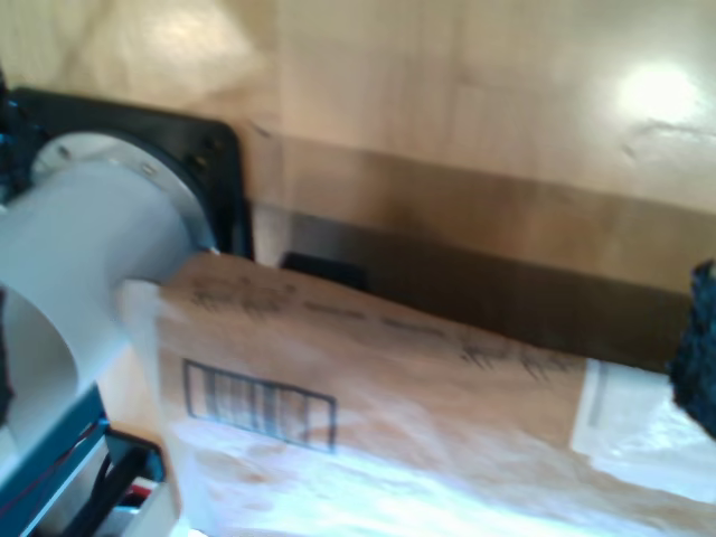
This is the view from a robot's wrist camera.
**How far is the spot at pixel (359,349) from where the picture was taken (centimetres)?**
28.2

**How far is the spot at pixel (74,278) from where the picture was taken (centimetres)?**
31.4

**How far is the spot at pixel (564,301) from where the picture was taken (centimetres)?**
34.8

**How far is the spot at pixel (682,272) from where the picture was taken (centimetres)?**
31.7

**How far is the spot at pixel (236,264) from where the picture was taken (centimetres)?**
31.6

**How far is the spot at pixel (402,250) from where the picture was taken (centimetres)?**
36.3

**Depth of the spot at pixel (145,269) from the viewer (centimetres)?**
35.2

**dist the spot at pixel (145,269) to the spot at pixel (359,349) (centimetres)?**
13.4

